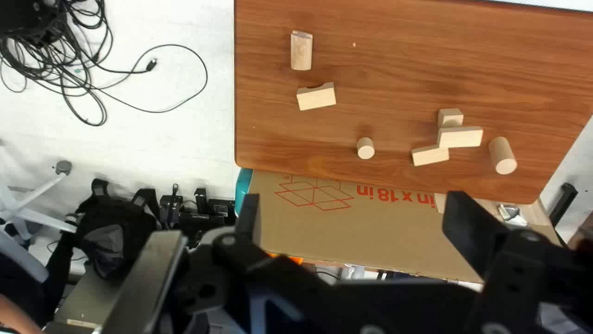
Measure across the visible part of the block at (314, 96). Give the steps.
True size: about 6.2 cm
Opposite edges: (297, 100), (334, 93)
Size in pixels = sqrt((334 - 297)^2 + (100 - 93)^2) = 38 px
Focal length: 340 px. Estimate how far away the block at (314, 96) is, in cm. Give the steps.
Depth = focal length * true size / size in pixels = 340 * 6.2 / 38 = 55.5 cm
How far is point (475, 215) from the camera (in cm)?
13.5
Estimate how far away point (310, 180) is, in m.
0.700
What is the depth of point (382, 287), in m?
0.094
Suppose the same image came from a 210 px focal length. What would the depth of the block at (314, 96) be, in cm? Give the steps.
Depth = focal length * true size / size in pixels = 210 * 6.2 / 38 = 34.3 cm
